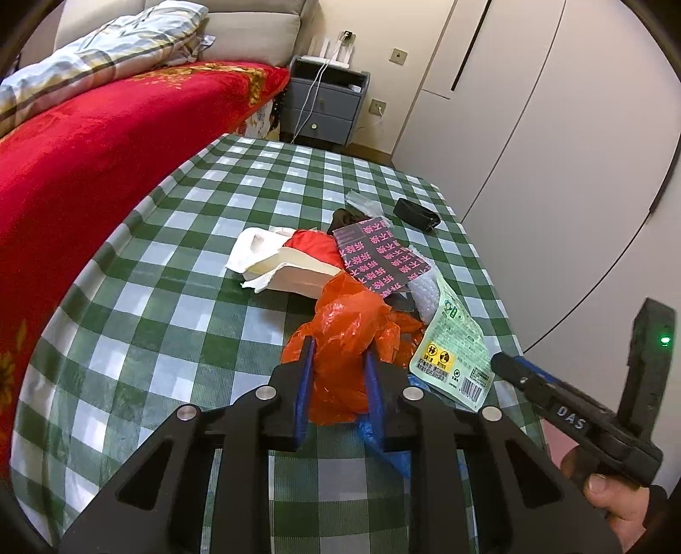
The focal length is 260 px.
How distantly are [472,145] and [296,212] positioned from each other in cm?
69.8

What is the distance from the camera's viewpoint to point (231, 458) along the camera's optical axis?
0.05 meters

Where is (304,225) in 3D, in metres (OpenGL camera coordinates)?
(-0.042, 0.062, -0.302)

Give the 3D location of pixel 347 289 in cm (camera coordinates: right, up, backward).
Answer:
(0.3, -0.5, -11.5)

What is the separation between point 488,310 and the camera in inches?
11.53

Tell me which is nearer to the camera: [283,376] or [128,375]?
[283,376]

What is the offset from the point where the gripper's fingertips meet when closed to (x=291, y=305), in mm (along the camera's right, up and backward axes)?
(-41, 12, -88)

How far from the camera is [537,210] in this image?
441 millimetres

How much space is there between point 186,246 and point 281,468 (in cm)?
21.3

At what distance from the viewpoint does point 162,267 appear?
0.20 m

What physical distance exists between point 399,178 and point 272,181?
0.27m

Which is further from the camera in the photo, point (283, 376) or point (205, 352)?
point (205, 352)

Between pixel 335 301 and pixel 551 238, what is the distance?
529mm

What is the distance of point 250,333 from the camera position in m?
0.19

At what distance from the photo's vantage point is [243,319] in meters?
0.20

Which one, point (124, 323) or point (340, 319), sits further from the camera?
point (124, 323)

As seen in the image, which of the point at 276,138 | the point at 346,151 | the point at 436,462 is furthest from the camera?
the point at 346,151

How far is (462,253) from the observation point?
0.37 meters

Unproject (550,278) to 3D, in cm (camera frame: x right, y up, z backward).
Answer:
(41.7, -0.1, -39.7)

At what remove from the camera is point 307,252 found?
0.718ft

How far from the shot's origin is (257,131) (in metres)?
0.71

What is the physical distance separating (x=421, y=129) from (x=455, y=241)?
38.06 inches

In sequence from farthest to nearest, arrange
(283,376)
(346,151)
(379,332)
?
(346,151) > (379,332) > (283,376)

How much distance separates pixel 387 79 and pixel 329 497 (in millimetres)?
1588

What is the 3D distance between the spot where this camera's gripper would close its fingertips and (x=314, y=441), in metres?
0.08

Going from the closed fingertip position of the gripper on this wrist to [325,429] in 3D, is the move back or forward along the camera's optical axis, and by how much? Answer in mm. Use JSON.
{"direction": "forward", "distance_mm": 25}

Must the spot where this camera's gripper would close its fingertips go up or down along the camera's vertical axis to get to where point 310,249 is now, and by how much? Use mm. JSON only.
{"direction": "up", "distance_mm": 59}
